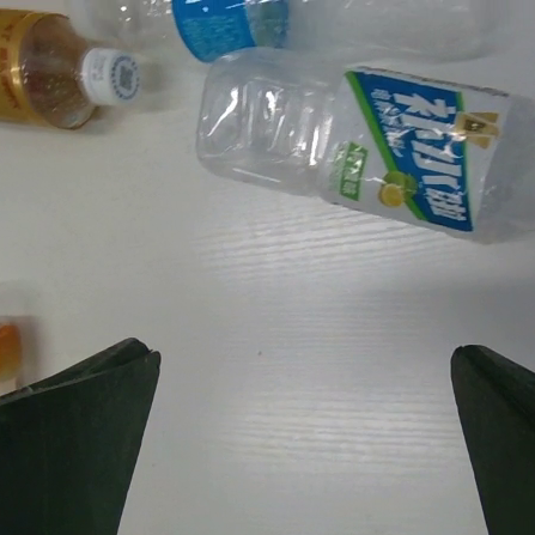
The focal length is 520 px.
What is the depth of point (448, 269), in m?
0.28
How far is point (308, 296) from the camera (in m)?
0.30
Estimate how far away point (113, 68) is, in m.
0.28
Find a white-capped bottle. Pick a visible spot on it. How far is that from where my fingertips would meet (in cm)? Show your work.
Where the fingertips would meet: at (302, 348), depth ≈ 14.9 cm
White-capped bottle: at (432, 154), depth ≈ 20.9 cm
Ahead = object depth - fingertip depth = 20.9 - 14.9 = 6.0 cm
Right of the fingertips ≈ 5.2 cm
Down from the fingertips ≈ -7.1 cm
Straight-line distance = sqrt(ahead^2 + right^2 + down^2) = sqrt(6.0^2 + 5.2^2 + (-7.1)^2) = 10.7 cm
